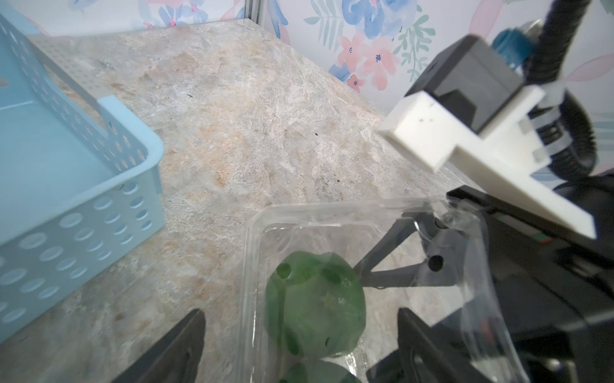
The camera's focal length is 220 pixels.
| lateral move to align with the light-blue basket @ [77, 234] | 12.9 centimetres left |
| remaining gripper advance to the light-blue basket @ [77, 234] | 3.8 centimetres |
